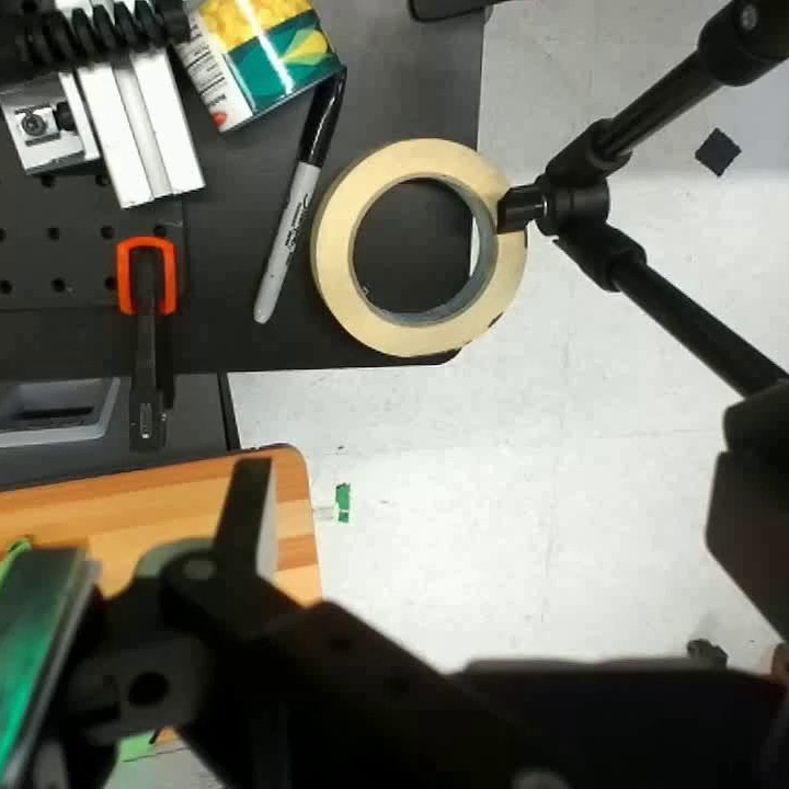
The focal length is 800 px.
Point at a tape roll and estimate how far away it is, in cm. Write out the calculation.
Location: (335, 247)
Edges: (381, 148), (451, 351)
Apparent size = √((451 − 381)² + (351 − 148)²) = 215 px
Real size ≈ 11.0 cm
Distance from the camera = focal length × real size ÷ apparent size = 800 × 11.0 ÷ 215 = 40.9 cm
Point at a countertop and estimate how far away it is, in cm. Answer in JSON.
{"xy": [136, 516], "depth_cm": 61.9}
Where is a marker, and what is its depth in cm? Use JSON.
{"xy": [290, 235], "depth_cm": 39.4}
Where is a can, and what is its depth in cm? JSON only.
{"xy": [267, 56], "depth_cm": 34.5}
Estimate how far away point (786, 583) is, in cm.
13.5
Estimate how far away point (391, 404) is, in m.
1.179
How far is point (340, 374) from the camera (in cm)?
115.5
